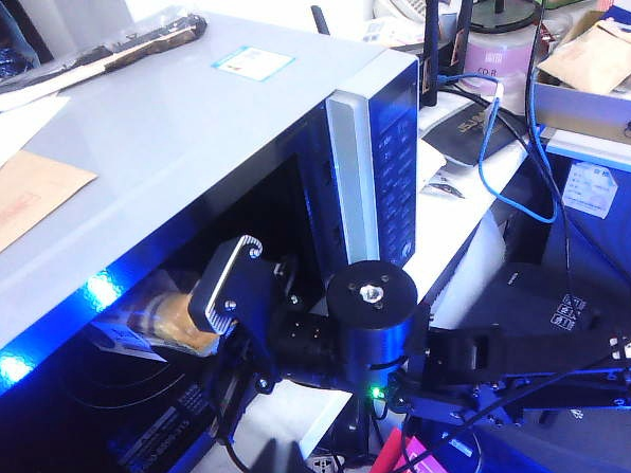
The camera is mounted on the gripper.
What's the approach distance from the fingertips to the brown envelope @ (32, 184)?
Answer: The brown envelope @ (32, 184) is 24 cm ahead.
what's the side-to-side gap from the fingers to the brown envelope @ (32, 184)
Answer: My estimate is 19 cm left.
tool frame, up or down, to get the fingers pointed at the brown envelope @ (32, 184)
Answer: Go down.
